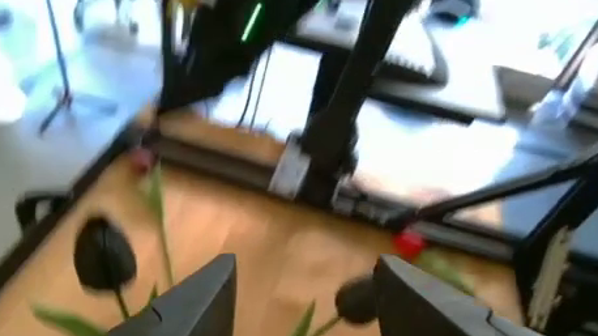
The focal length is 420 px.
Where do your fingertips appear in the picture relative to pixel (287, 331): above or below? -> The fingertips appear above pixel (287, 331) in the picture.
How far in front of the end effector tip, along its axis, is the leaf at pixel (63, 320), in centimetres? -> 12.7 cm ahead.
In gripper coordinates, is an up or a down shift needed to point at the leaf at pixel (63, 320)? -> Go down.
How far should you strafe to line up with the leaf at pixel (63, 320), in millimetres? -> My estimate is 140 mm left.
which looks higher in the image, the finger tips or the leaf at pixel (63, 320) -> In the image, the finger tips appear higher than the leaf at pixel (63, 320).
